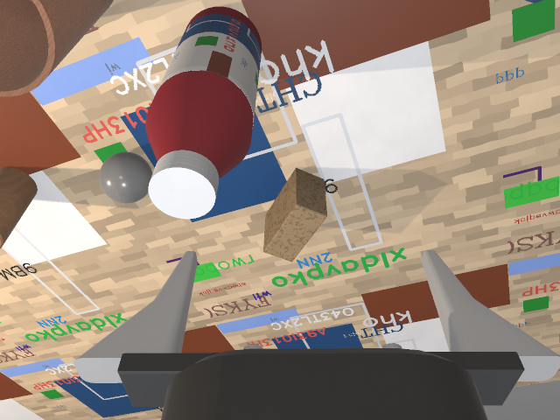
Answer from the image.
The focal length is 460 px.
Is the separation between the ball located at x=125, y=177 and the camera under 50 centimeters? Yes
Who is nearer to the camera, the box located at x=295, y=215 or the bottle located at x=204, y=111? The bottle
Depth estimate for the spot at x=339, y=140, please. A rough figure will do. About 38 centimeters
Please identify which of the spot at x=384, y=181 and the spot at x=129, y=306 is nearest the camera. The spot at x=384, y=181
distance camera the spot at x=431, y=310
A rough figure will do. About 53 centimeters
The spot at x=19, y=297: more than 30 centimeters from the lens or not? Yes
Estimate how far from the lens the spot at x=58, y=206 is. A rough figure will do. About 43 centimeters
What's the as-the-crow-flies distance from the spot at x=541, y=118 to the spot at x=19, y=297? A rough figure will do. About 56 centimeters
